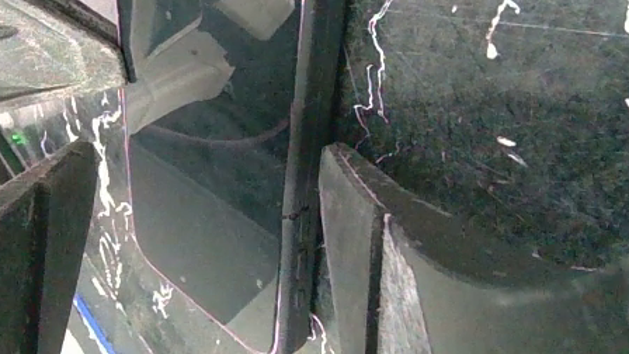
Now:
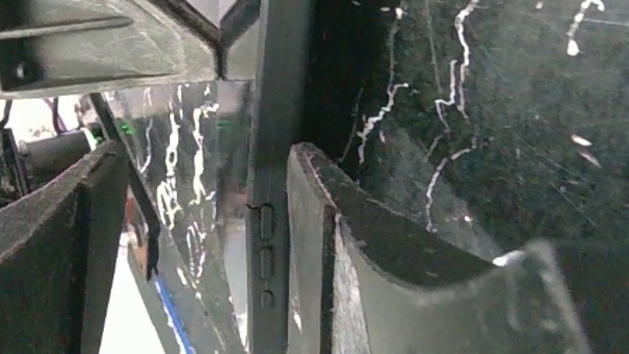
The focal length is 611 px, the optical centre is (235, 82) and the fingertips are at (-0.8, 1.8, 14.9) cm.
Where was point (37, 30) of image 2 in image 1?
out of view
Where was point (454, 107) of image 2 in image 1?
[373, 112]
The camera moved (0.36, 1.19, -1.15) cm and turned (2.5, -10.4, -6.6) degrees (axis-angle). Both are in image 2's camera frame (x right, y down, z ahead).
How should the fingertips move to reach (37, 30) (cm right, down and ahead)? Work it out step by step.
In image 1: out of view, so can't triangulate
Depth by eye ≈ 21.3 cm
Right of the camera = (x − centre x) × depth / focal length = (37 − 235) × 21.3 / 611 = -6.9 cm
Down from the camera = (y − centre y) × depth / focal length = (30 − 82) × 21.3 / 611 = -1.8 cm
From the fingertips = (right, down, depth) − fingertips = (-6.9, -1.8, 21.3) − (-0.8, 1.8, 14.9) = (-6.1, -3.6, 6.4) cm
Between the fingers? no
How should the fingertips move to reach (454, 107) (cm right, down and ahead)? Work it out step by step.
In image 1: (373, 112)
Lens distortion: small
With the camera's turn undone = (373, 112) rotated by (-2.5, 10.4, 6.6) degrees = (490, 165)
Parallax in y = 165 − 107 = 58 px
Pixels from centre = 165 − 82 = 83 px
Depth = (focal length × move down − pixels from centre × move ahead) / parallax = (611 × 1.19 − 83 × (-1.15)) / 58 = (727.09 − (-95.45)) / 58 = 822.54 / 58 = 14.2 cm
Right of the camera = (x − centre x) × depth / focal length = (454 − 235) × 14.2 / 611 = 5.1 cm
Down from the camera = (y − centre y) × depth / focal length = (107 − 82) × 14.2 / 611 = 0.6 cm
From the fingertips = (right, down, depth) − fingertips = (5.1, 0.6, 14.2) − (-0.8, 1.8, 14.9) = (5.9, -1.2, -0.7) cm
Between the fingers? no
